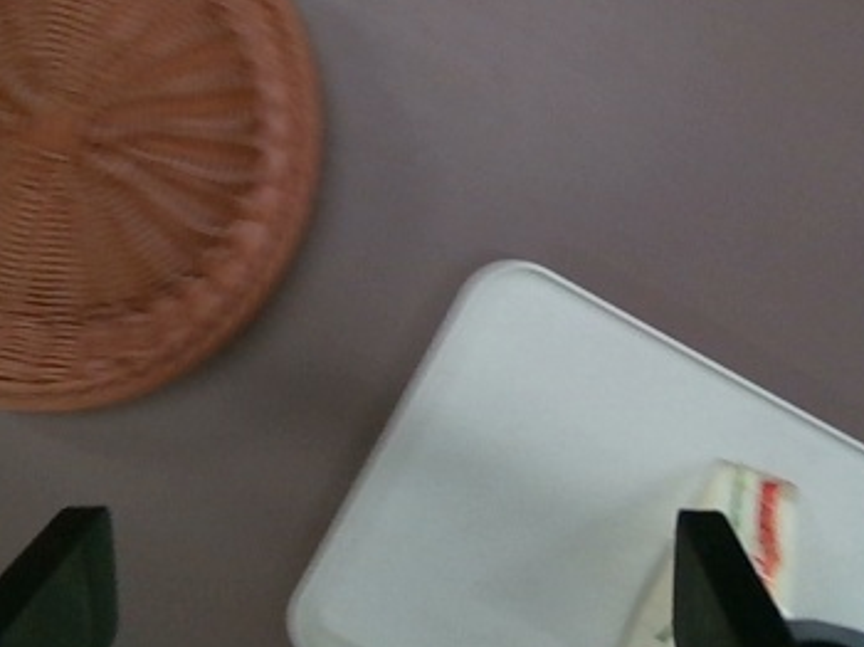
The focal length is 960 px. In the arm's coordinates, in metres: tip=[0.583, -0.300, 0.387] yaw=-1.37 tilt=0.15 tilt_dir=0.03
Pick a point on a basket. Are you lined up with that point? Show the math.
Basket: pixel (35, 85)
Spot straight below the gripper: (431, 297)
Gap right in the picture ≈ -0.217 m
Gap up in the picture ≈ 0.120 m
Picture right, in the arm's axes = (cos(yaw), sin(yaw)) = (cos(-1.37), sin(-1.37)) = (0.199, -0.980)
Picture up, in the arm's axes = (-sin(yaw), cos(yaw)) = (0.980, 0.199)
Move = gap right × picture right + gap up × picture up = -0.217 × (0.199, -0.980) + 0.120 × (0.980, 0.199) = (0.074, 0.237) m
Goal = tip + move = (0.583, -0.300) + (0.074, 0.237) = (0.657, -0.063) m
Length of the move = √(0.074² + 0.237²) = 0.248 m
Lined up (within 0.02 m)? 0.248 ≥ 0.02, so no
